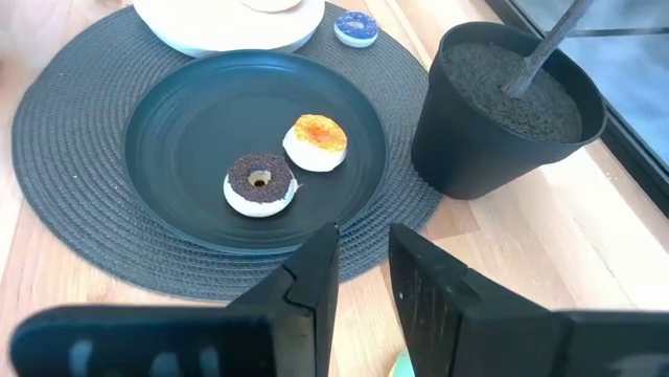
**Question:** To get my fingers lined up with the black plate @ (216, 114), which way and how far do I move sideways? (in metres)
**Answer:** Roughly 0.110 m left.

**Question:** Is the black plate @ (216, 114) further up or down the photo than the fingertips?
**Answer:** In the photo, the black plate @ (216, 114) appears further up.

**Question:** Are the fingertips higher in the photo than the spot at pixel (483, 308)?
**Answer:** Yes.

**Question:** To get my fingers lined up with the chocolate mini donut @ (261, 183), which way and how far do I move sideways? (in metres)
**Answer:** Roughly 0.063 m left.

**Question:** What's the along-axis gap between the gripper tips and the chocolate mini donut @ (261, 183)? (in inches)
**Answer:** Roughly 5.3 in ahead of the tips.

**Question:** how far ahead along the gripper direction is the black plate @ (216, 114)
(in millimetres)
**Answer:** Something like 194 mm.

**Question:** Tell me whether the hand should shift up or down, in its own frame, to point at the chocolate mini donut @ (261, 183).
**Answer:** It's down.

